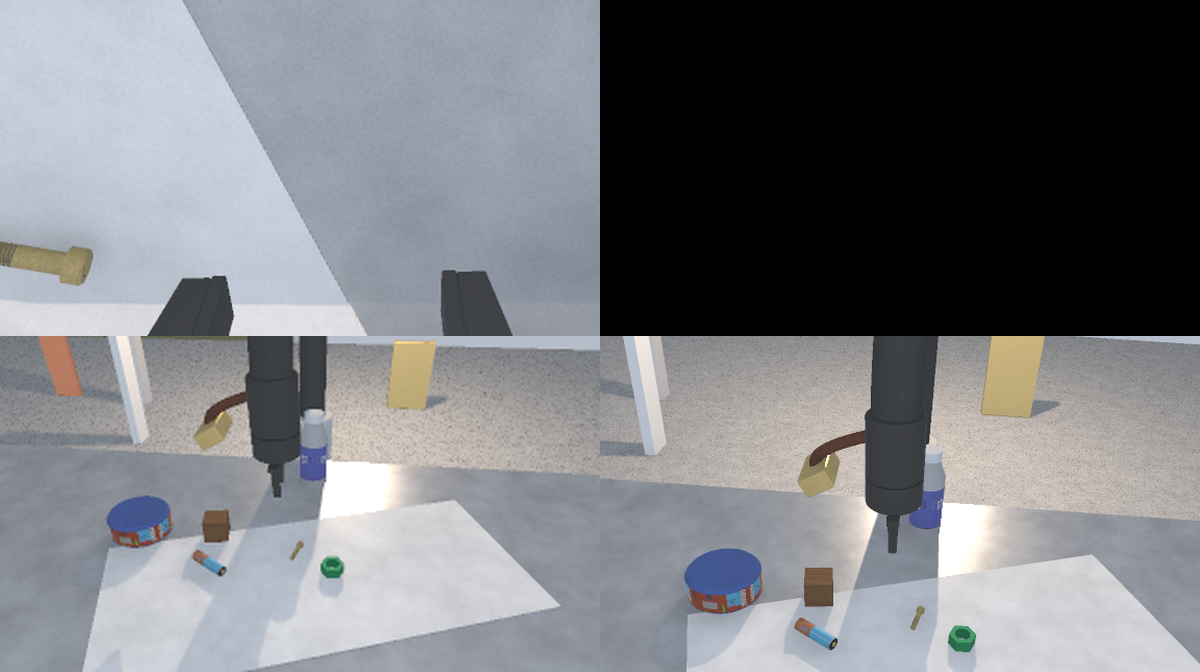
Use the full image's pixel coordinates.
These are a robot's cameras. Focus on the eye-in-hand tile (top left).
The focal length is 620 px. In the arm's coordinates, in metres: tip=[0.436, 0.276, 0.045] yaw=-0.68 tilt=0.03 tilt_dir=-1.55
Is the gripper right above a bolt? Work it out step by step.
Bolt: pixel (19, 256)
Where the gripper would land: (345, 128)
Gap right in the image ≈ -0.082 m
Gap up in the image ≈ -0.030 m
Image right, in the arm's axes = (cos(yaw), sin(yaw)) = (cos(-0.68), sin(-0.68)) = (0.778, -0.629)
Image up, in the arm's axes = (-sin(yaw), cos(yaw)) = (0.629, 0.778)
Move = gap right × image right + gap up × image up = -0.082 × (0.778, -0.629) + (-0.030) × (0.629, 0.778) = (-0.083, 0.028) m
Goal = tip + move = (0.436, 0.276) + (-0.083, 0.028) = (0.353, 0.304) m
Length of the move = √((-0.083)² + 0.028²) = 0.088 m
Lined up (within 0.02 m)? 0.088 ≥ 0.02, so no
